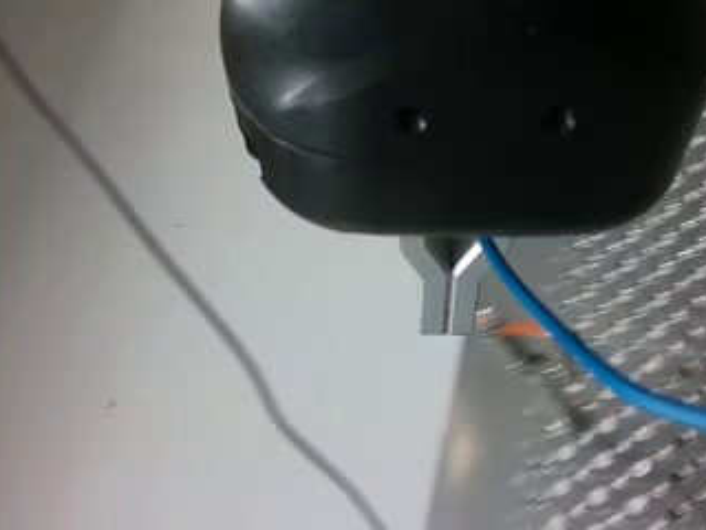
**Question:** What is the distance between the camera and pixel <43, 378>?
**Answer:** 54.9 centimetres

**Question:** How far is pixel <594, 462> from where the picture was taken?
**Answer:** 36.4 centimetres

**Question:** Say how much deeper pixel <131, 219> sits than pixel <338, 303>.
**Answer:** 11.4 centimetres

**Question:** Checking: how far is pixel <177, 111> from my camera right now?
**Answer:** 61.6 centimetres

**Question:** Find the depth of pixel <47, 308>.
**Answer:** 57.9 centimetres

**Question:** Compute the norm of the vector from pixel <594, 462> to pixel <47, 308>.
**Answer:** 45.1 centimetres

